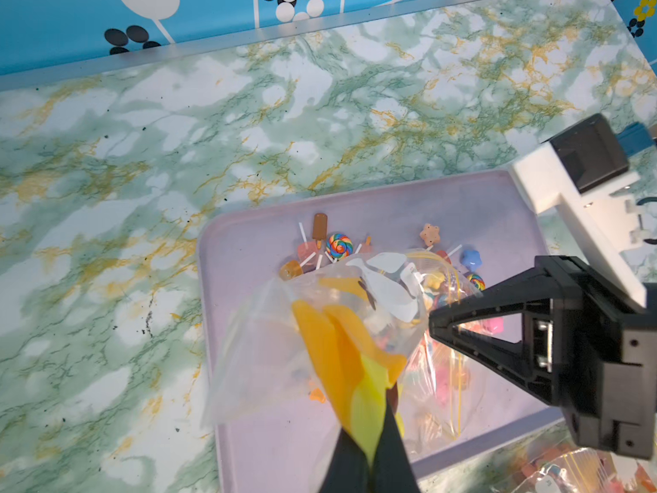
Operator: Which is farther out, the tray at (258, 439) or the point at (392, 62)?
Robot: the point at (392, 62)
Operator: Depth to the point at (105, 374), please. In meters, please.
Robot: about 0.285 m
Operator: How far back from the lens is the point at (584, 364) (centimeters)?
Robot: about 13.4 cm
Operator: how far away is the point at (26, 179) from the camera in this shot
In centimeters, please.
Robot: about 31.3 cm
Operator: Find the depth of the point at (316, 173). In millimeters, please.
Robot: about 333 mm
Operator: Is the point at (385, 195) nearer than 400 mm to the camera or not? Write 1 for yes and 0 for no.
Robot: 1
